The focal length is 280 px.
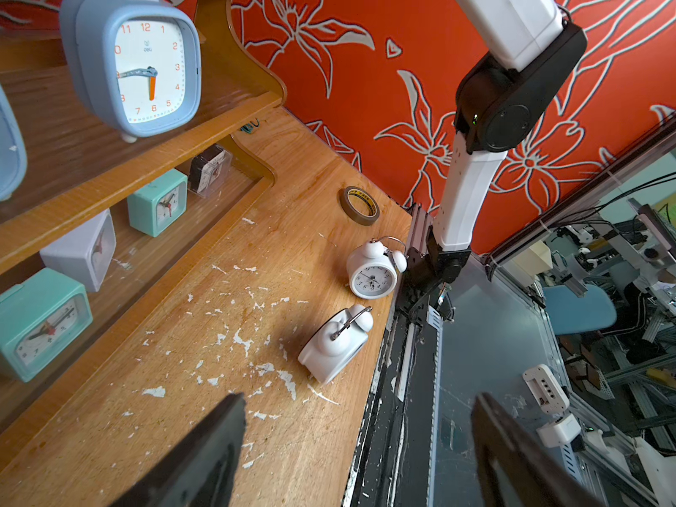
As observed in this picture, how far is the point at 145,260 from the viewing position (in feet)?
1.17

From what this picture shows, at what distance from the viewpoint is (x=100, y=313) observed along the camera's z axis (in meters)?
0.31

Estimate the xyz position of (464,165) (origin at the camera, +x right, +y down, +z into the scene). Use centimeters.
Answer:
(17.7, -11.4, 37.9)

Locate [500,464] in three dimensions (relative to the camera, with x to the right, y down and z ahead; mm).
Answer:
(40, 48, 68)

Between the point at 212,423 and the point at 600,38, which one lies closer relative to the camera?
the point at 212,423

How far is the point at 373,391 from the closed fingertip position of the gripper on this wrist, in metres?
0.36

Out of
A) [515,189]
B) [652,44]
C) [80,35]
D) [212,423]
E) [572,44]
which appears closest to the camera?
[212,423]

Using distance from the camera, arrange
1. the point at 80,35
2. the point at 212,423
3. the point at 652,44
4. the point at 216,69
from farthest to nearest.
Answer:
1. the point at 652,44
2. the point at 216,69
3. the point at 80,35
4. the point at 212,423

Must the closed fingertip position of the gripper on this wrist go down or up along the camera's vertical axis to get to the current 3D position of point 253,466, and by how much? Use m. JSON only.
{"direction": "down", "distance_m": 0.154}

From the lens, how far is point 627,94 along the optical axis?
54.3 centimetres

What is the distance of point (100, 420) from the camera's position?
26.6cm

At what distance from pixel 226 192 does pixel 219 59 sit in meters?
0.18

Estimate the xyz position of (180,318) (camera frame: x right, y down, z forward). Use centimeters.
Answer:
(-18.1, 7.0, 34.3)

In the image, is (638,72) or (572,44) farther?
(638,72)

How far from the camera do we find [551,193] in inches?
27.62

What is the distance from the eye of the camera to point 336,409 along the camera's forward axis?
14.82 inches

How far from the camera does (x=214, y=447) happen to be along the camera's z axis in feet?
0.26

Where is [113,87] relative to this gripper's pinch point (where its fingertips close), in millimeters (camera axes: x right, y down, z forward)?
(-167, -160, 115)

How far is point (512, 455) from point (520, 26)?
326 mm

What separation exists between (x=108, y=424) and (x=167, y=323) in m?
0.10

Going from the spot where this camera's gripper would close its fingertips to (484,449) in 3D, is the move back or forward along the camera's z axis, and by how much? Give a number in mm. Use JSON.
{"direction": "back", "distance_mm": 21}

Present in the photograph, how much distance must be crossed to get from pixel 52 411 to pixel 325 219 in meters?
0.43

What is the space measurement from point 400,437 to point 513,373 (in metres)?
0.38

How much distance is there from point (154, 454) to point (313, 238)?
34.8cm

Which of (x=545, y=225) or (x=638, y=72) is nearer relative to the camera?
(x=638, y=72)

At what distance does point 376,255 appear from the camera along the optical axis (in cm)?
44.9

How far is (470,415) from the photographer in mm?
85
